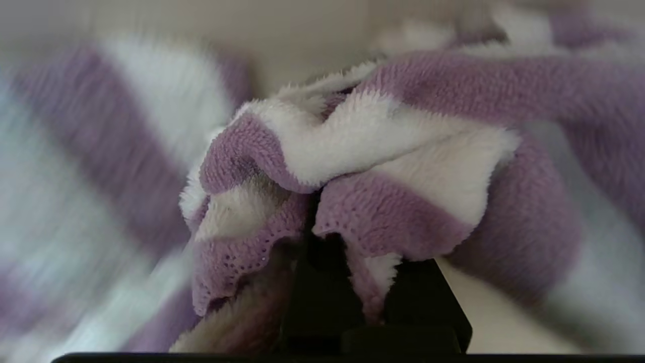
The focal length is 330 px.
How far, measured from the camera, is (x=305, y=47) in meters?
0.128

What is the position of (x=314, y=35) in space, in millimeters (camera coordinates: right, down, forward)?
(-3, -58, 126)

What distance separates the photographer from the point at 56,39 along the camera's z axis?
0.434 feet

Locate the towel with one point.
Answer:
(398,146)

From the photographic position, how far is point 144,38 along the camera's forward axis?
13.0cm

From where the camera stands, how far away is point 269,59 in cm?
13.1

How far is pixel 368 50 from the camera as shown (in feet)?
0.420

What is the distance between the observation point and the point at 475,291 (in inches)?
5.51

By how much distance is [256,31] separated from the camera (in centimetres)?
12.6

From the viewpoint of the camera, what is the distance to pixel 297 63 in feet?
0.430

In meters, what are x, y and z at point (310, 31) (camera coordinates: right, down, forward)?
(-0.005, -0.059, 0.125)
